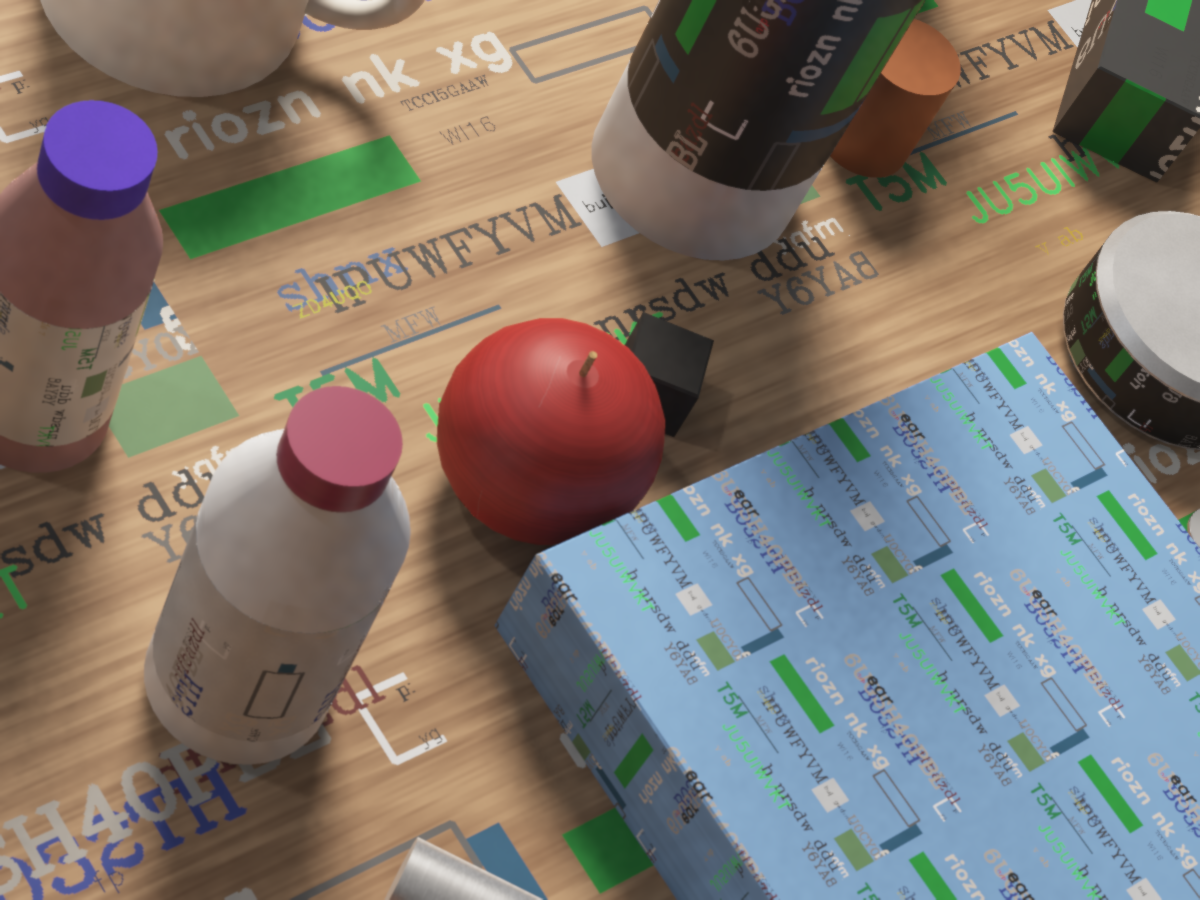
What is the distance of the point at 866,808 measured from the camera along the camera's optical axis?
778mm

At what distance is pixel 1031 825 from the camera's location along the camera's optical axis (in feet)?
2.600

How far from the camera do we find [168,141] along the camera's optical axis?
0.886 metres

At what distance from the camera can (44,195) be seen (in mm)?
719

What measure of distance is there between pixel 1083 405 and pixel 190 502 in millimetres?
295

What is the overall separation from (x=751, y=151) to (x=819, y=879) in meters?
0.252

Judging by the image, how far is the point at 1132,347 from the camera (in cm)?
92.8

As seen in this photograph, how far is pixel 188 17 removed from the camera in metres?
0.865

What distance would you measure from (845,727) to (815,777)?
0.068 feet

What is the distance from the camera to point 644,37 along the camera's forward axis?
898 mm

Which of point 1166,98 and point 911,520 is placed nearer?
point 911,520

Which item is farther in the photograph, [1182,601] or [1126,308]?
[1126,308]

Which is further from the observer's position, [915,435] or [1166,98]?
[1166,98]

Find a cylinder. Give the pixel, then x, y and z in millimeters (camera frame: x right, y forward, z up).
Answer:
[900, 104], at (106, 945, 121)

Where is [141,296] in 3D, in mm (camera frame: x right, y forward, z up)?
(-128, 749, 43)

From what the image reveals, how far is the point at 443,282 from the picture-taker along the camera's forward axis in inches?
35.05

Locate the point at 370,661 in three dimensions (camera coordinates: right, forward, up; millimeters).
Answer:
(-69, 804, -63)

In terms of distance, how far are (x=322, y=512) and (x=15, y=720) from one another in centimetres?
13.3
